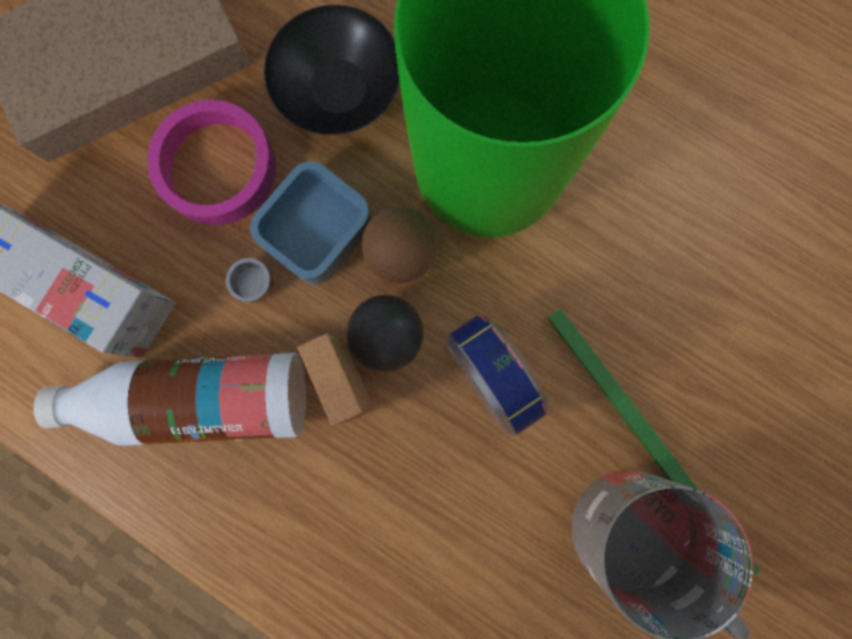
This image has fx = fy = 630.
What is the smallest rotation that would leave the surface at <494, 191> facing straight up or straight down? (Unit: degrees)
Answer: 89
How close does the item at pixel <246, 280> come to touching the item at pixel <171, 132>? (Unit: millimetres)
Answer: 37
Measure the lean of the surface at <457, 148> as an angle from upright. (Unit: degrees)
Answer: 0
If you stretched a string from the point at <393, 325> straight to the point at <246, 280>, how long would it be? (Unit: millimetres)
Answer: 137
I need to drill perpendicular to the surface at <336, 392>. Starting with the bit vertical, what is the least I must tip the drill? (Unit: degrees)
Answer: 0
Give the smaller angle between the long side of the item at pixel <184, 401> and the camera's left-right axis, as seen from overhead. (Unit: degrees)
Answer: 3
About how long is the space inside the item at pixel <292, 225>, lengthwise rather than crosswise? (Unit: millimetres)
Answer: 66
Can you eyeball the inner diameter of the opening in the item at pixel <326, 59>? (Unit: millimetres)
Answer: 105
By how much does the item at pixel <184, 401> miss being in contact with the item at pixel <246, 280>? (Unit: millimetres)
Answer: 43
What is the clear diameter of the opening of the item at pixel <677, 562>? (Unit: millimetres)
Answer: 88
